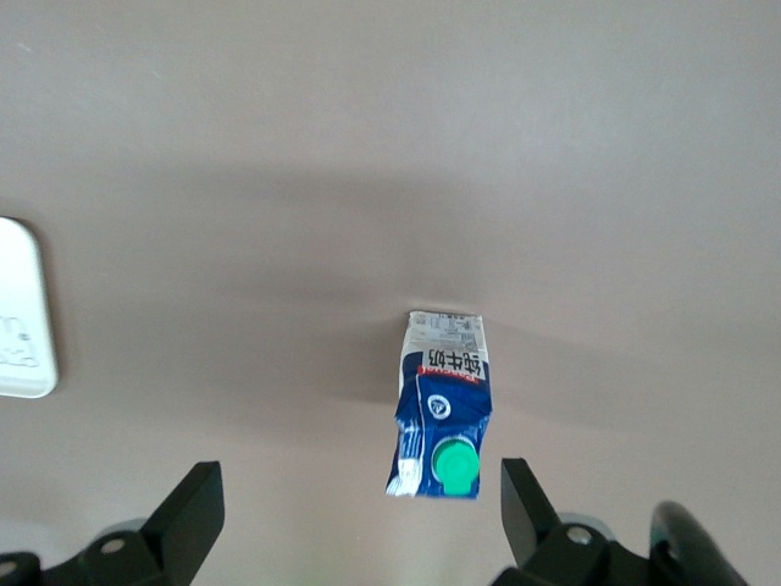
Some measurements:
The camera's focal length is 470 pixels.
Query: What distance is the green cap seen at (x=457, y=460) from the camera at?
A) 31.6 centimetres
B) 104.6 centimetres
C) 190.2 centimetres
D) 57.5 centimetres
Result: A)
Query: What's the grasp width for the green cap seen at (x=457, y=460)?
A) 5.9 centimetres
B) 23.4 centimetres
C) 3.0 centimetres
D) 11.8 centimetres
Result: C)
